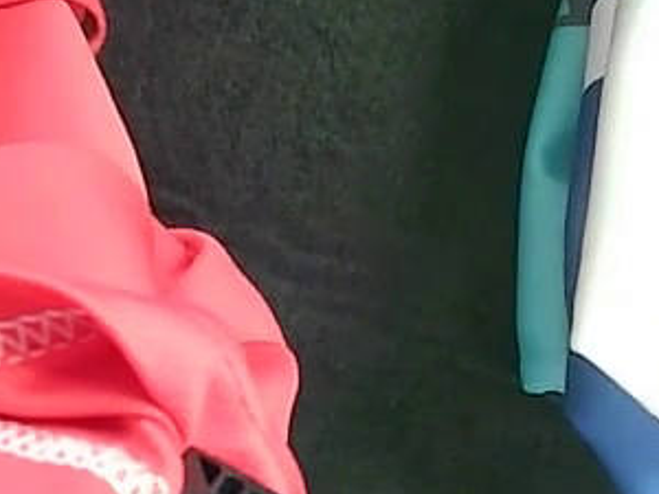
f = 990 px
the surface at <260, 161> range from camera	9.8 in
shallower of the surface at <185, 75> and the surface at <640, 317>	the surface at <640, 317>
dist the surface at <185, 75> to the surface at <207, 165>	0.9 in
the surface at <425, 20> to the surface at <581, 220> dist	2.9 in
the surface at <425, 20> z-depth	10.4 in
